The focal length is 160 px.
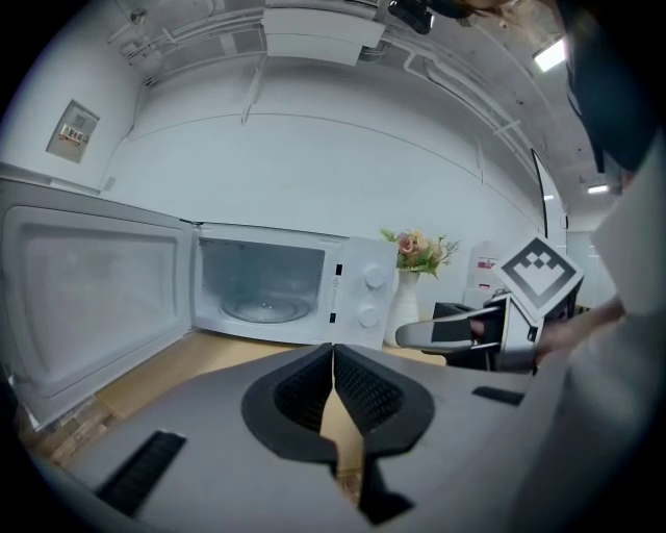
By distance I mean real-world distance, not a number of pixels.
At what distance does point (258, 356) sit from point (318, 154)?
1.328m

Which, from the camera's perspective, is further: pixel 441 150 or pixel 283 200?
pixel 441 150

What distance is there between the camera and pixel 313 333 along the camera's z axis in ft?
1.073

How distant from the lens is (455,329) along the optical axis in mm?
113

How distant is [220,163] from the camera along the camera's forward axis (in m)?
0.963

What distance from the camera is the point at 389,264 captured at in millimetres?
298

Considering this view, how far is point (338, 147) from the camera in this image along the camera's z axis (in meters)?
1.097

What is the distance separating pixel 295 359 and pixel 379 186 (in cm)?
134.6

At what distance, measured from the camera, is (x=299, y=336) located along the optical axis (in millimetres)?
323

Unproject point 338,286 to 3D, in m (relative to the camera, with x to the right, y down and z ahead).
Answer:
(0.015, 0.042, 0.321)

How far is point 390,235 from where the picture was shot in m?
0.365

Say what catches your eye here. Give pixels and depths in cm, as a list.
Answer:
- microwave (312,290): 58.2 cm

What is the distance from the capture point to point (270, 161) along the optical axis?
1025 mm

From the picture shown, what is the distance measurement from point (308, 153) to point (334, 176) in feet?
0.924

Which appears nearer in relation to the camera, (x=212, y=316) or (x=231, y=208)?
(x=212, y=316)

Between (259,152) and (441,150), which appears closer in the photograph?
(259,152)

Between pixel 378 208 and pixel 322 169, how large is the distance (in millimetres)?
530

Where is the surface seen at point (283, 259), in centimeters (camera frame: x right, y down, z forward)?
(-17.4, -2.5, 56.3)
